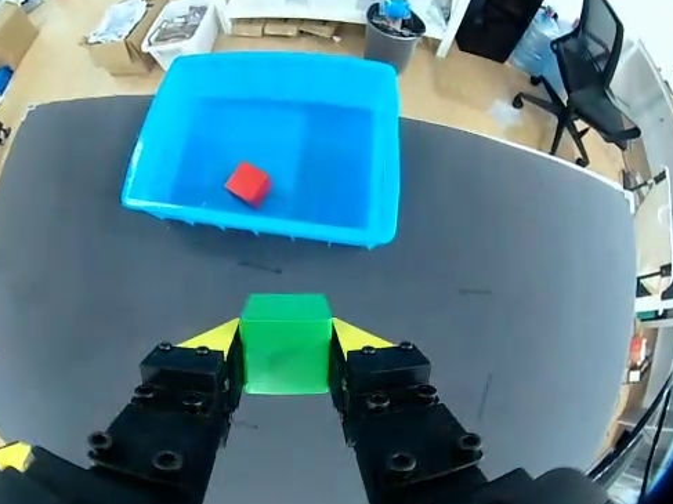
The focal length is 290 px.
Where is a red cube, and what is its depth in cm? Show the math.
Pixel: (249, 181)
Endpoints: (234, 173), (266, 194)
Apparent size = √((266 - 234)² + (194 - 173)²) = 38 px
True size ≈ 3.5 cm
Depth = focal length · true size / apparent size = 290 · 3.5 / 38 = 26.7 cm
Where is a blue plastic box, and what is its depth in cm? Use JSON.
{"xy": [310, 119], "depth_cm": 29.9}
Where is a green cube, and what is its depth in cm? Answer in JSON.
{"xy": [285, 326], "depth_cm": 9.7}
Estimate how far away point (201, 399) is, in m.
0.07
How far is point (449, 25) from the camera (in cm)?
98.8
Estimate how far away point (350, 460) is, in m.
0.21
